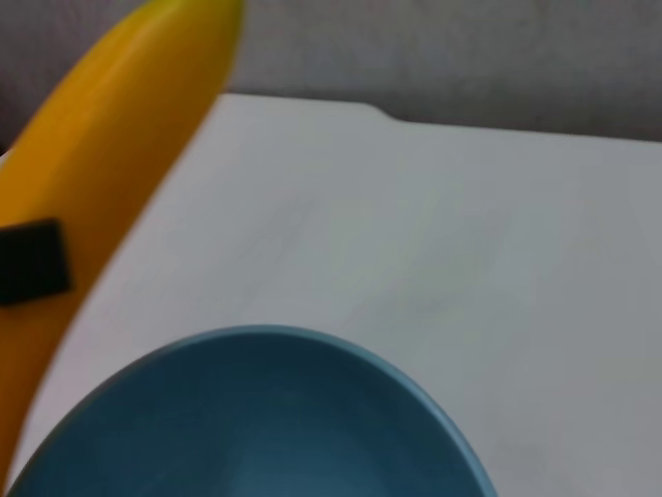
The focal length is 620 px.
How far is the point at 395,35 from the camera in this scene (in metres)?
0.530

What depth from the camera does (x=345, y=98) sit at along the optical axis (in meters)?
0.599

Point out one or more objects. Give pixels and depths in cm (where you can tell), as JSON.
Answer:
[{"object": "white bench", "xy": [464, 258], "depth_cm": 39.8}, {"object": "banana", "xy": [113, 185]}, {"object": "bowl", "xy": [258, 425]}]

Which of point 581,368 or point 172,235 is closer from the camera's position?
point 581,368

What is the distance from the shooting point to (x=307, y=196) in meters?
0.475

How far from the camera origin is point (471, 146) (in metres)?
0.476

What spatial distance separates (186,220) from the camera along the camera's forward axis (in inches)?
18.54

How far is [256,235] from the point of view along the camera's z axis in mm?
452

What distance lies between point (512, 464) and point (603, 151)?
0.803 feet

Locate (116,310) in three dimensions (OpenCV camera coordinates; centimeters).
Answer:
(-14.5, 3.9, 41.1)

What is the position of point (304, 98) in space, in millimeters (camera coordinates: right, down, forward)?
(-33, -149, 619)

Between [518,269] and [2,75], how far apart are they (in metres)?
0.766

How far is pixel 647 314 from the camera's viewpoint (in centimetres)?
34.3

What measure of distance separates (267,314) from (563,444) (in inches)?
7.33

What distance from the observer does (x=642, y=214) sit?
394 millimetres

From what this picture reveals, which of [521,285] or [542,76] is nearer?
[521,285]

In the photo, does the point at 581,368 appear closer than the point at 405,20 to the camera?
Yes

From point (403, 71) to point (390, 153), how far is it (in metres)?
0.102
